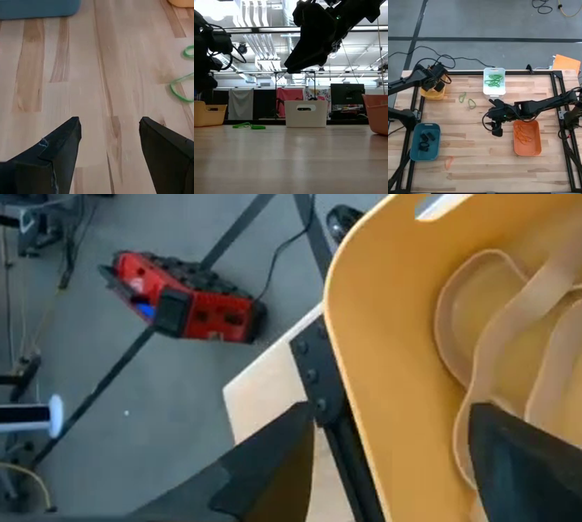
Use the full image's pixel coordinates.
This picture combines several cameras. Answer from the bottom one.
[INFO] Euclidean distance to the smooth plastic yellow basket at (388, 352) from fingertips: 9.2 centimetres
